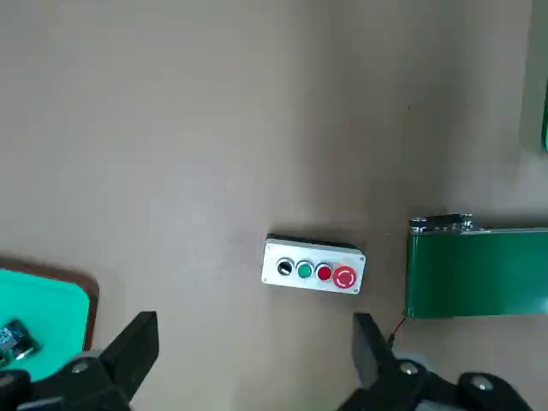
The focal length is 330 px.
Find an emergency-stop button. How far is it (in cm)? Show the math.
Pixel: (345, 274)
Opposite edges: (344, 265), (344, 288)
Size in pixels = 288 − 265 = 23 px
Physical size ≈ 3.7 cm
Distance = focal length × physical size / size in pixels = 330 × 3.7 / 23 = 53.1 cm
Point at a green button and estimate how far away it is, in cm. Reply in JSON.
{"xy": [305, 270], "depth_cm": 55.2}
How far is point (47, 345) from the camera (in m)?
0.637
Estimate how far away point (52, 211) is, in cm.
60.2
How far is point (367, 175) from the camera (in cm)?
60.4
